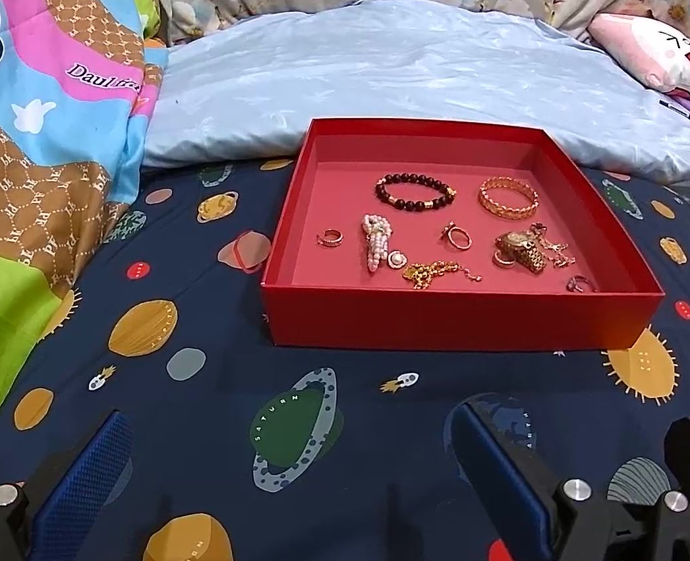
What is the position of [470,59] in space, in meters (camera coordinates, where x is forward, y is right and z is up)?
(0.639, 0.242, 0.399)

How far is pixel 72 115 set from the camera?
0.359 m

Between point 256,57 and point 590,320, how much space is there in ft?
2.229

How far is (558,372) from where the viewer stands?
0.214m

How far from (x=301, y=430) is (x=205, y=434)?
51 mm

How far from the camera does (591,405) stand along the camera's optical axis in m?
0.196

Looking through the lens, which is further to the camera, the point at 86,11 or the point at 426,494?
the point at 86,11

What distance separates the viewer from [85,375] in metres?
0.215

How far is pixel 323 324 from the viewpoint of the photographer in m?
0.218

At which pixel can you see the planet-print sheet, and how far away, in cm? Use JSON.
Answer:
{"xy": [354, 422], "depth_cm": 19.8}

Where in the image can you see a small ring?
(329, 238)

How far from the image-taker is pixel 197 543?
148mm

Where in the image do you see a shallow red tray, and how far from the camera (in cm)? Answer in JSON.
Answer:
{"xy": [453, 317], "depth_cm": 20.7}

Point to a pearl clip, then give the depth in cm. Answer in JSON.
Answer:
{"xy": [377, 242], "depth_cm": 28.3}

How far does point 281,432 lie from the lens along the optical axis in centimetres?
19.4

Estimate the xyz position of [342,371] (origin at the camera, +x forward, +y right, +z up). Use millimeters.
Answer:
(220, -1, -50)

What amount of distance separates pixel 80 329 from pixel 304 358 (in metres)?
0.167

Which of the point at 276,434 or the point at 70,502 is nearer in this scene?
the point at 70,502

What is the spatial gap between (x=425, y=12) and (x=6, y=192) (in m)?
1.047

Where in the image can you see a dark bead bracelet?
(414, 190)

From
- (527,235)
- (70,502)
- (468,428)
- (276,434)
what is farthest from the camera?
(527,235)

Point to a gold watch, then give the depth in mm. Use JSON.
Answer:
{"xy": [522, 251], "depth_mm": 281}

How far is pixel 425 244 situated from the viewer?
30.2 centimetres
